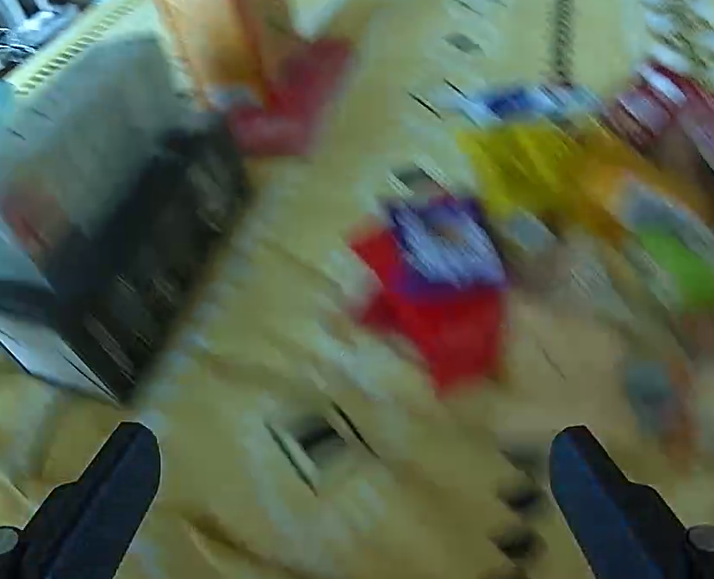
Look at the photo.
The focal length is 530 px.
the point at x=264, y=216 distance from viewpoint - 0.34 metres
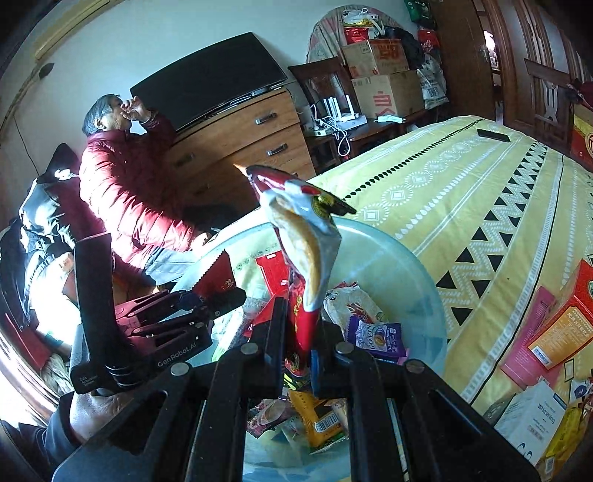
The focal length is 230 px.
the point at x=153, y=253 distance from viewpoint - 0.61 metres
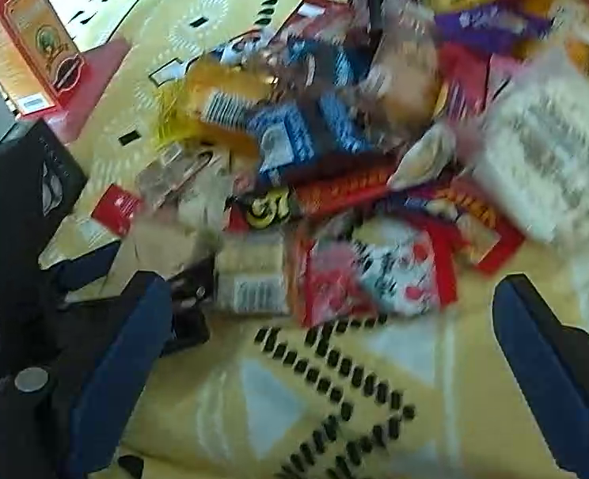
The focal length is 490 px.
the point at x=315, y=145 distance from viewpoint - 0.23 metres
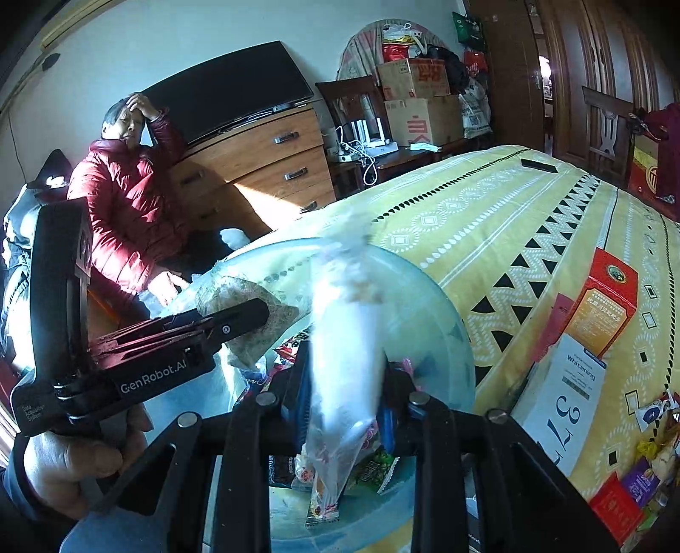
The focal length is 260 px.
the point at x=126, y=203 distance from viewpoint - 0.54 metres
